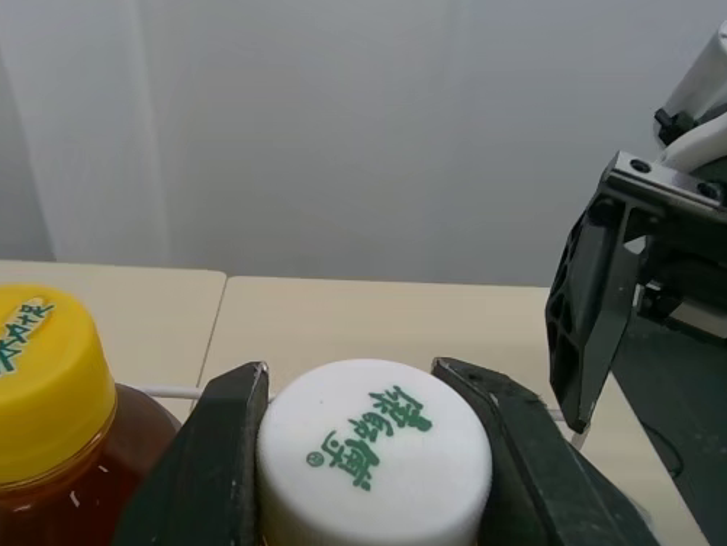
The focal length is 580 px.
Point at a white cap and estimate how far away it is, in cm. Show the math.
Pixel: (376, 453)
Edge pixels: (260, 490), (488, 490)
Size in the image = 488 - 260 = 228 px
Physical size ≈ 2.9 cm
Depth = focal length * physical size / size in the image = 580 * 2.9 / 228 = 7.4 cm
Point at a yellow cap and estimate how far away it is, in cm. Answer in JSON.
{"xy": [2, 381], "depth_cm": 8.5}
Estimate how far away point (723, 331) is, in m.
0.165
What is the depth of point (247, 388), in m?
0.084
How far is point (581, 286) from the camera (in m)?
0.148
